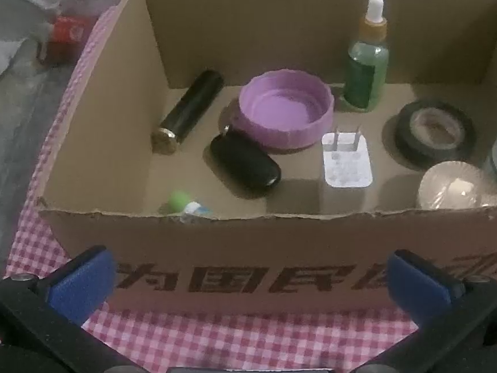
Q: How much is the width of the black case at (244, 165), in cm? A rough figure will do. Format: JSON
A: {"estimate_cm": 3}
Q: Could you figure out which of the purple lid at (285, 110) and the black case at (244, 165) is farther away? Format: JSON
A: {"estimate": "purple lid"}
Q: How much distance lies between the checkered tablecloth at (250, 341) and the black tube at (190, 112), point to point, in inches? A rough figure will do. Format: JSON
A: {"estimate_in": 7}
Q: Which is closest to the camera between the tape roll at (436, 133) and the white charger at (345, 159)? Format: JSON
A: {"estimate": "white charger"}
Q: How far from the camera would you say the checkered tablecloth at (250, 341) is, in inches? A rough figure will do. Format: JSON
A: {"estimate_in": 9}
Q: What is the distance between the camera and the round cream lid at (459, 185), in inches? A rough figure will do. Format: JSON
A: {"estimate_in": 9}
